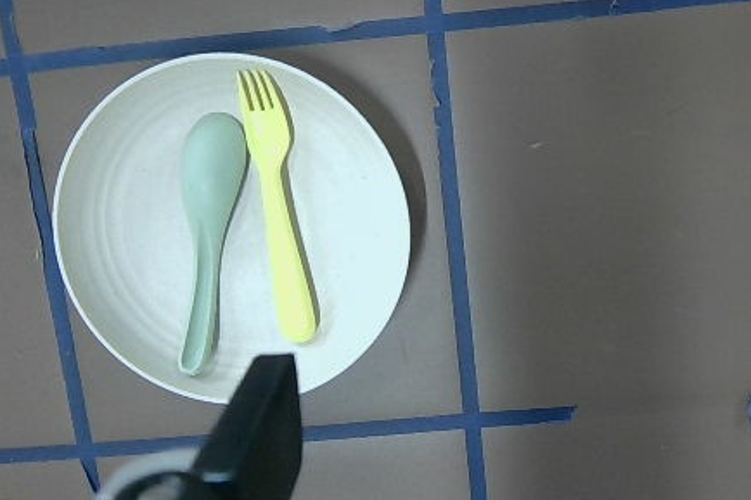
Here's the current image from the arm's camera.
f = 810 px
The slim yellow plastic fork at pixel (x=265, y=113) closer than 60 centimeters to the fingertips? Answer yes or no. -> Yes
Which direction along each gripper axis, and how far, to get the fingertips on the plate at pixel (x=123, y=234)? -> 22.4 centimeters to the left, then 5.6 centimeters down, then 29.6 centimeters forward
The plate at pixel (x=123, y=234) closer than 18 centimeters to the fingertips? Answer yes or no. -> No
